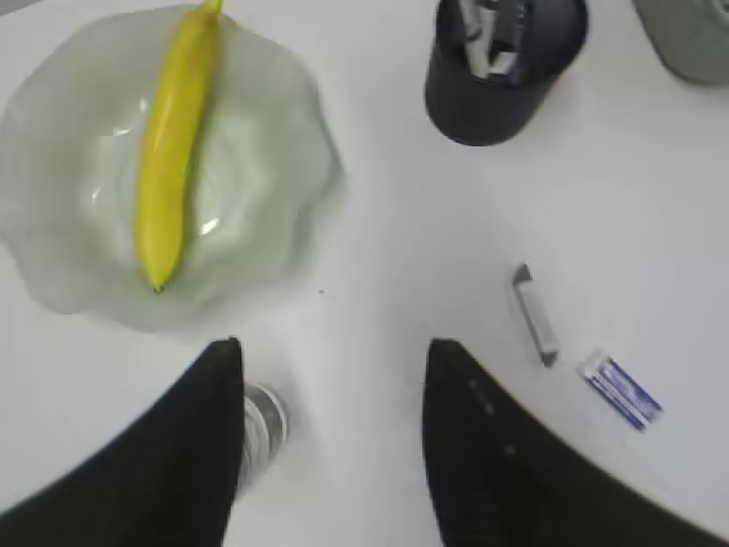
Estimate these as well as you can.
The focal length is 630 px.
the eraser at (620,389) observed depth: 38.9 cm
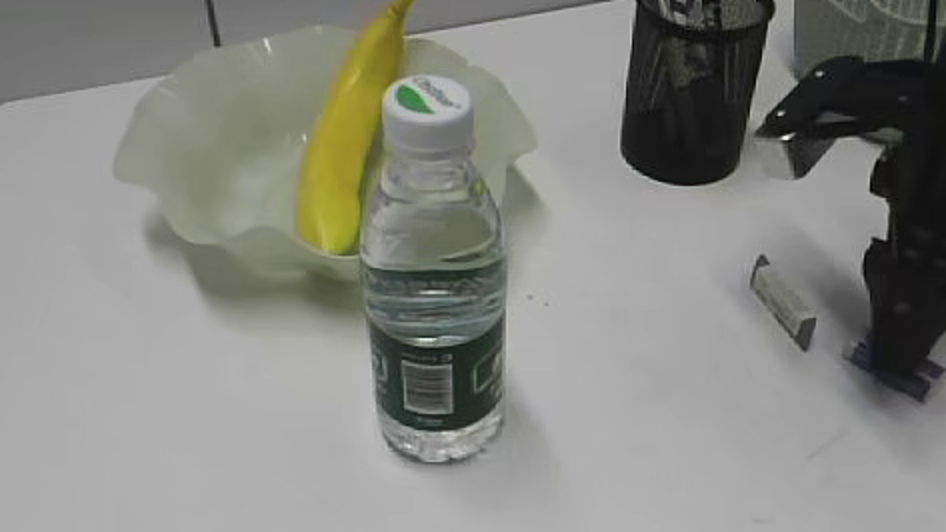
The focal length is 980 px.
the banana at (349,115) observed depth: 55.3 cm
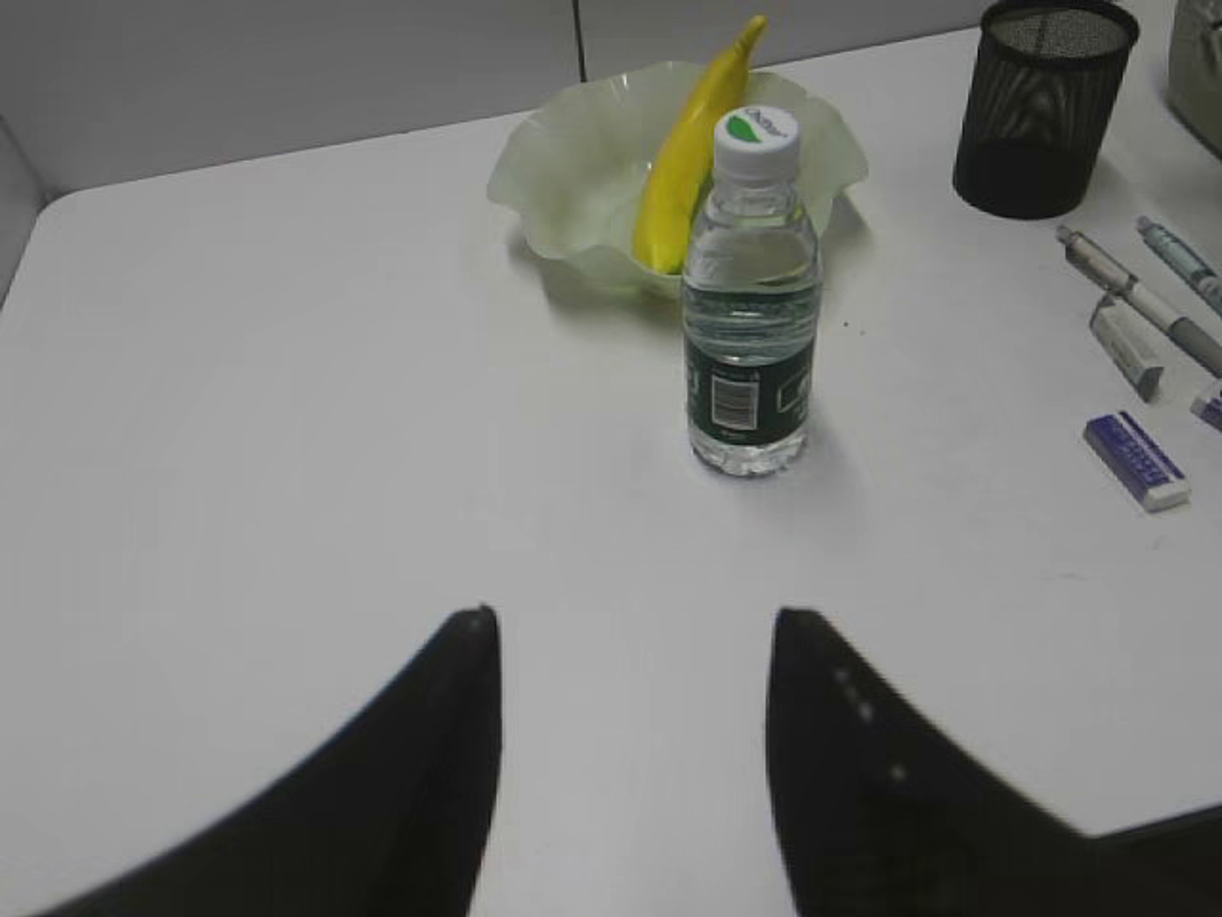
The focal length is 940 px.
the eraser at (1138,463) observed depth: 42.5 cm
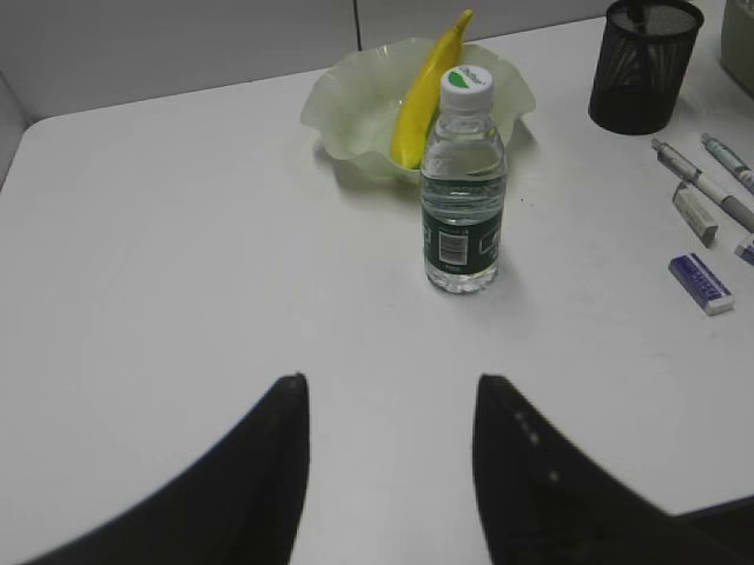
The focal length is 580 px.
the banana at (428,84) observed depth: 56.9 cm
